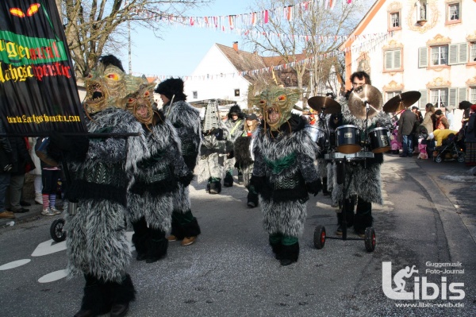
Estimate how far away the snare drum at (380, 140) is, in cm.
529.7
